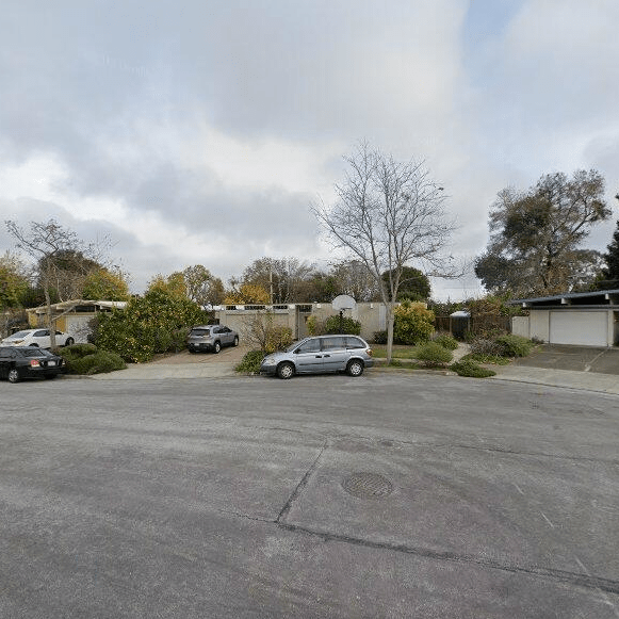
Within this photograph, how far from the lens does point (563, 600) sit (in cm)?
305

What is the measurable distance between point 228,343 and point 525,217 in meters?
28.3

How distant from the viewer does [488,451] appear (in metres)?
6.40

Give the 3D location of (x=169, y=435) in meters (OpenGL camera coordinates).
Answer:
(-2.71, -2.44, -7.24)

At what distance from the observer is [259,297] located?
44786 mm

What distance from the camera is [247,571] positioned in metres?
3.34

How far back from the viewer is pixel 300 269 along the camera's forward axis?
5233 centimetres

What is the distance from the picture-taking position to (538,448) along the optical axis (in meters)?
6.60

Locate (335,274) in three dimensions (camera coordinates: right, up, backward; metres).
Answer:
(3.08, 4.25, -46.52)

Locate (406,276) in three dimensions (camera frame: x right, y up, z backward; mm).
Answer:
(11085, 3750, -43922)

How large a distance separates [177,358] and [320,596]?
1891 cm

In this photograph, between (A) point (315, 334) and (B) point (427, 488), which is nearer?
(B) point (427, 488)

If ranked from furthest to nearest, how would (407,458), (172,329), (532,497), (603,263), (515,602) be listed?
1. (603,263)
2. (172,329)
3. (407,458)
4. (532,497)
5. (515,602)

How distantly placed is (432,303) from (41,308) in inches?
1219

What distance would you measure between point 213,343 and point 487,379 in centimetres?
1440

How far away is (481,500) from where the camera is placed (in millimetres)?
4710

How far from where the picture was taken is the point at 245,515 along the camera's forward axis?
14.1 ft

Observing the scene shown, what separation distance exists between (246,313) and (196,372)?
8127 mm

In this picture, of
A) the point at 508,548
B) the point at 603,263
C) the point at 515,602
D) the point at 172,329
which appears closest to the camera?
the point at 515,602

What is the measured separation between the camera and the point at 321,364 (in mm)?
14336

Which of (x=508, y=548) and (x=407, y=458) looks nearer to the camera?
(x=508, y=548)

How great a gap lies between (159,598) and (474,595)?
2576 millimetres

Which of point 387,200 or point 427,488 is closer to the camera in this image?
point 427,488
